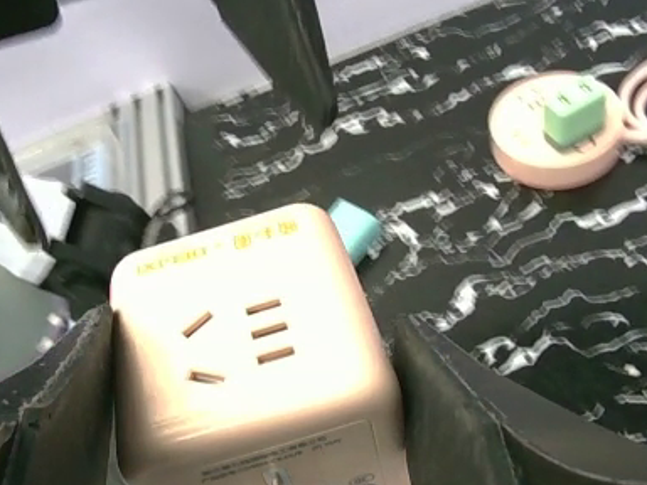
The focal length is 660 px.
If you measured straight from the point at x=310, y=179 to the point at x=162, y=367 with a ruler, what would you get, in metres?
about 0.501 metres

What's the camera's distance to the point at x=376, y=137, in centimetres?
about 62.8 centimetres

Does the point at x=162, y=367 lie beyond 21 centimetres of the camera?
no

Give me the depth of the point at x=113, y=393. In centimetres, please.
about 13.0 centimetres

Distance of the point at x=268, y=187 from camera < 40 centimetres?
no

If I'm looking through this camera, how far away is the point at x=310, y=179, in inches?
about 24.5 inches

